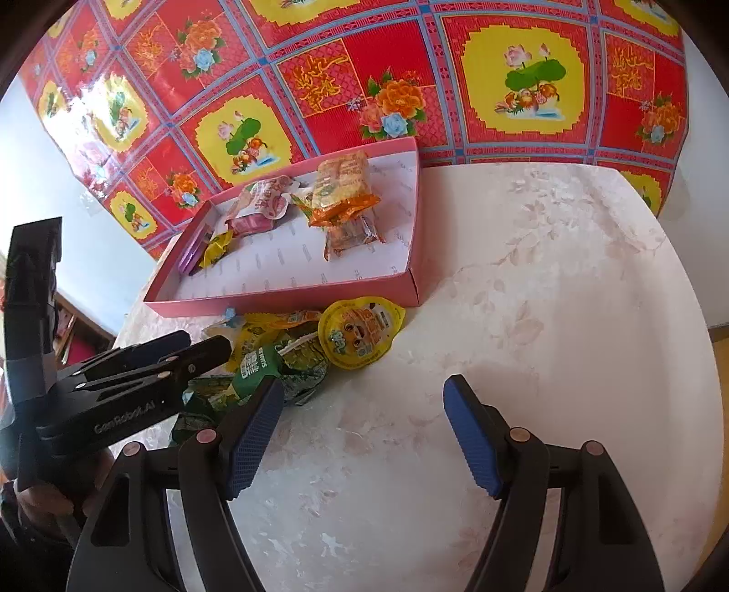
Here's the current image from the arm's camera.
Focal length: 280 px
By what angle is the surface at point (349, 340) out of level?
43°
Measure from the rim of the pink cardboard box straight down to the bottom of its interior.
2.8cm
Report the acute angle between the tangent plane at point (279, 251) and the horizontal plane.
2°
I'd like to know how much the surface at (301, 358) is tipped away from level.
38°
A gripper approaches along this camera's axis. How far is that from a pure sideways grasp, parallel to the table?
49°
